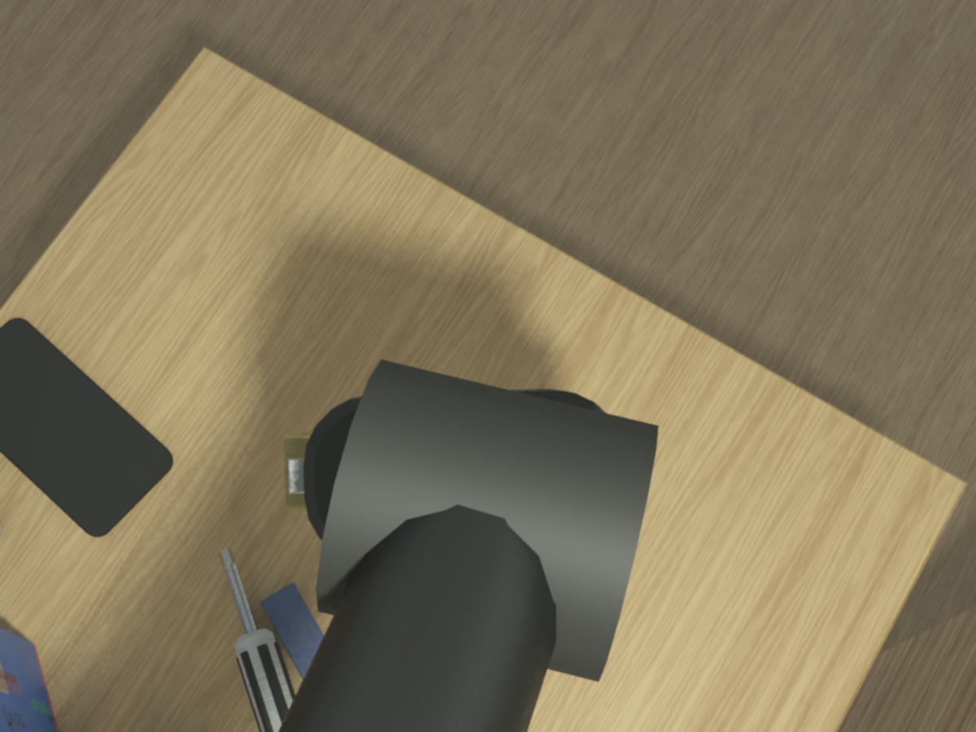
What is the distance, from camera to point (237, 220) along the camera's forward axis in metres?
0.987

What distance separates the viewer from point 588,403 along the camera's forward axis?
482mm

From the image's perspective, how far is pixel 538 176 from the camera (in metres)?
2.045

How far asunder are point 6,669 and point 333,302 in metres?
0.309

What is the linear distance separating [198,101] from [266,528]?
0.305m

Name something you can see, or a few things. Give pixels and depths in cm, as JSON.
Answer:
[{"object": "phone", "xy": [72, 433], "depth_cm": 93.0}]

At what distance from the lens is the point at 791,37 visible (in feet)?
6.954

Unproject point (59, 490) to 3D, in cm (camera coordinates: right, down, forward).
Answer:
(-26.7, 7.7, 91.9)

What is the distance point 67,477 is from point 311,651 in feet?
0.623

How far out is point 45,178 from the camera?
2.034m

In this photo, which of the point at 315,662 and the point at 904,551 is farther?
the point at 904,551

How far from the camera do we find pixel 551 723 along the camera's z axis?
886 millimetres

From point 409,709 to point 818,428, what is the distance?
0.696 metres

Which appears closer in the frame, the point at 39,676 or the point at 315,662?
the point at 315,662

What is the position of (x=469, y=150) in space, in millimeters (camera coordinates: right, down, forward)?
(-26, -300, 2056)

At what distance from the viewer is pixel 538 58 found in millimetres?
2103

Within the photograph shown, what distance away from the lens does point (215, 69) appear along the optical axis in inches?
40.26

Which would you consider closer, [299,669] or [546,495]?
[546,495]
